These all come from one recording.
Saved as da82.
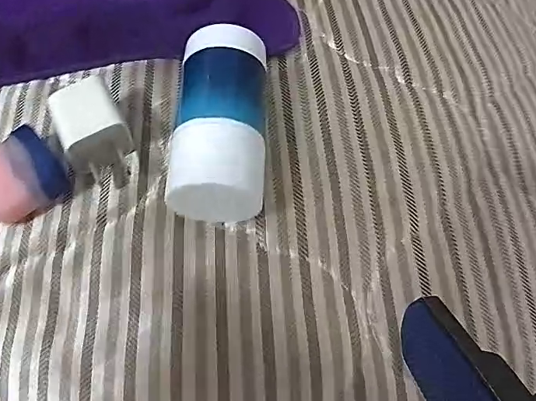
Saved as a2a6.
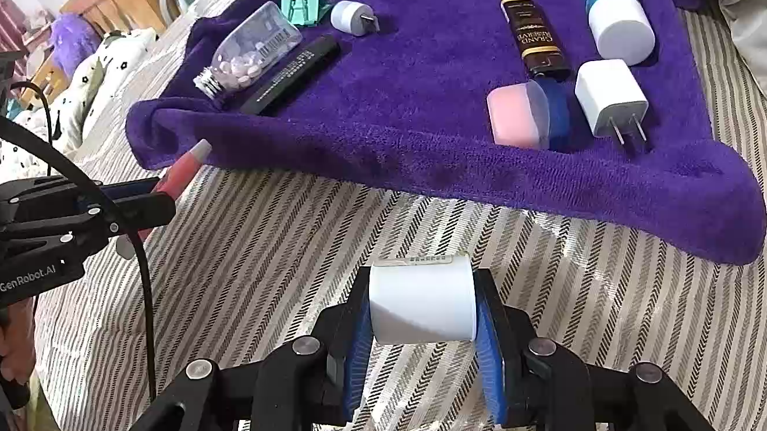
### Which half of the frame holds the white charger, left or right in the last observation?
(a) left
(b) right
b

